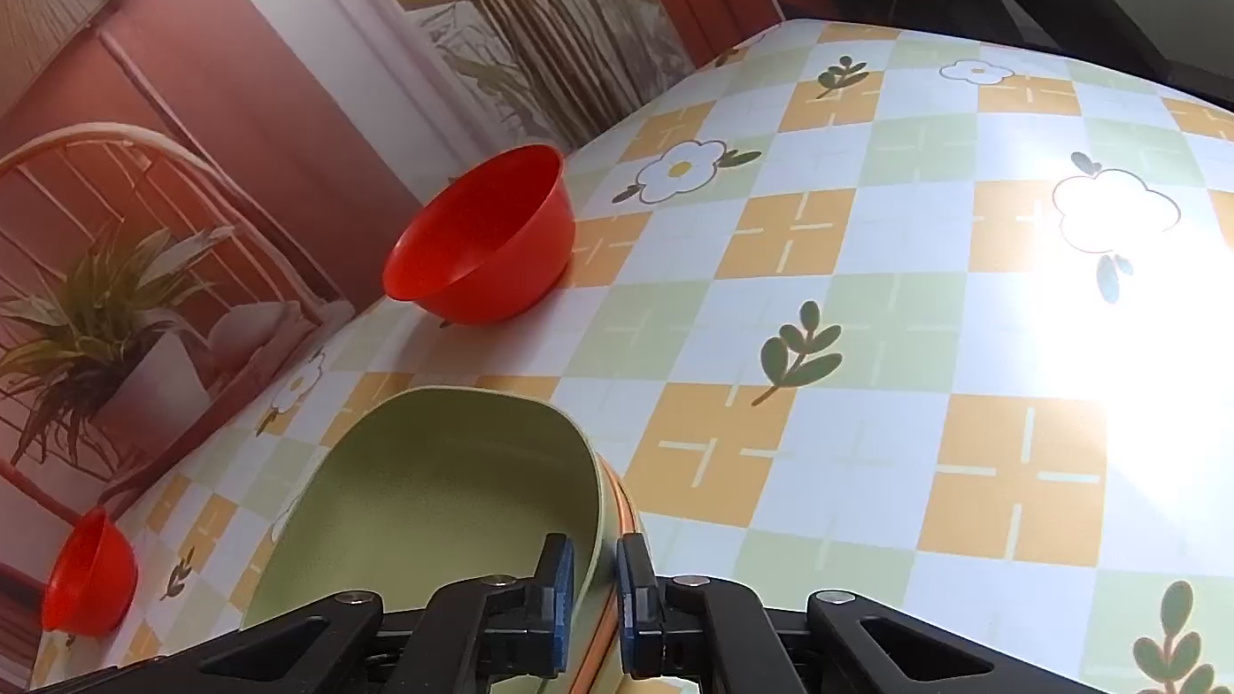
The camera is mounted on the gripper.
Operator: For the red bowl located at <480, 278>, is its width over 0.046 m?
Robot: yes
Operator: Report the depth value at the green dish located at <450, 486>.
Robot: 0.212 m
